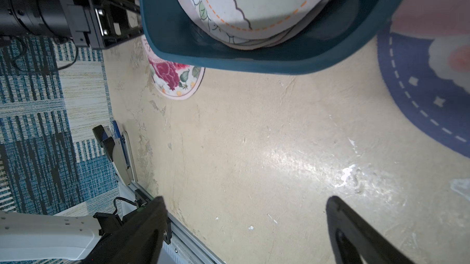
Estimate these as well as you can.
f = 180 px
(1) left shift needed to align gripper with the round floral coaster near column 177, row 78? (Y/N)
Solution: Y
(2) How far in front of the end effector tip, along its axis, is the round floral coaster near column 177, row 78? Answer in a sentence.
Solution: Along the gripper's pointing direction, the round floral coaster near column 177, row 78 lies ahead of the fingertips by 25.0 cm.
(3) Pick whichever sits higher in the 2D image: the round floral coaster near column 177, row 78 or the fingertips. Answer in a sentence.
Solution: In the 2D image, the round floral coaster near column 177, row 78 appears higher than the fingertips.
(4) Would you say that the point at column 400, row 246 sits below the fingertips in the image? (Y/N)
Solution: Y.
